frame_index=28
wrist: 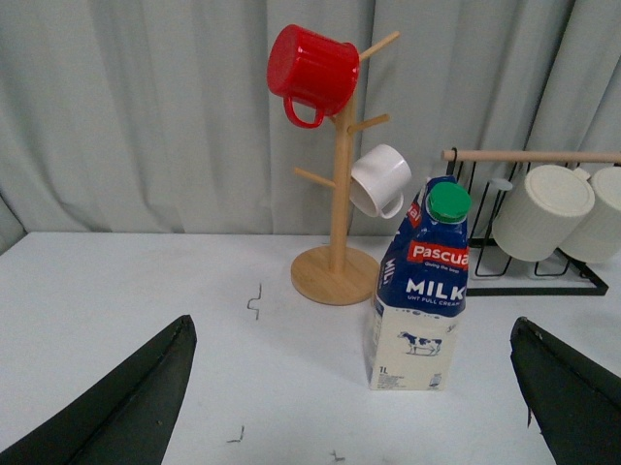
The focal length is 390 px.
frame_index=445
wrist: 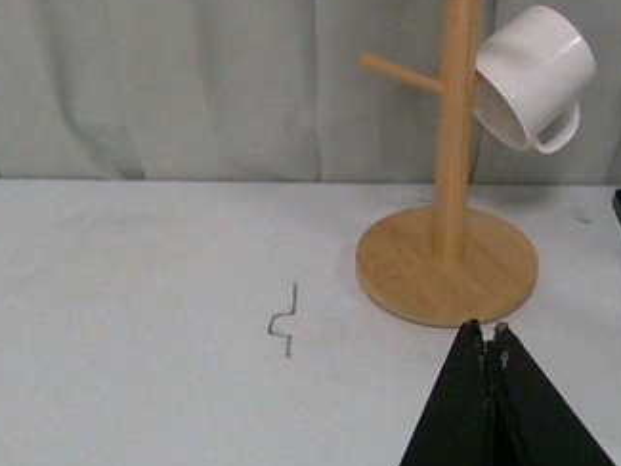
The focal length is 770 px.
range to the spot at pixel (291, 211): 60.5 centimeters
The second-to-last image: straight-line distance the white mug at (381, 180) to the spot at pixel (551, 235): 20.4 centimeters
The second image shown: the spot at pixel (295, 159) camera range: 62.1 centimeters
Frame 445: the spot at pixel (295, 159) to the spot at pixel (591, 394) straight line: 29.8 centimeters
